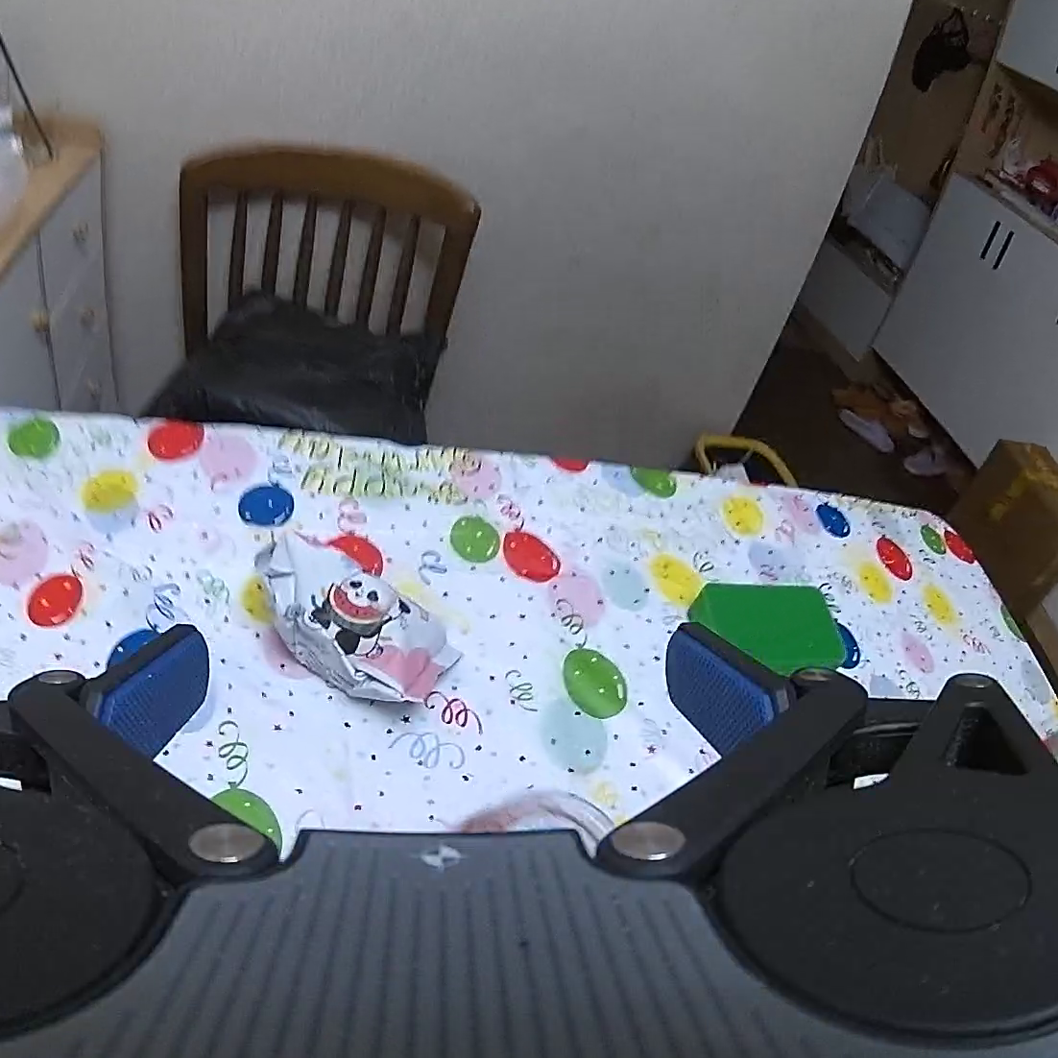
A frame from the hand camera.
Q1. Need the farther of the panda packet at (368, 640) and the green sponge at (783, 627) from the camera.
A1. the green sponge

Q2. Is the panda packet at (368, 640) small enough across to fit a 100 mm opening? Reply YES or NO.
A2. YES

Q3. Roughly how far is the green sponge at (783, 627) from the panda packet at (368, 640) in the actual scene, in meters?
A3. 0.272 m

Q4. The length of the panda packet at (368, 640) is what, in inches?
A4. 4.5 in

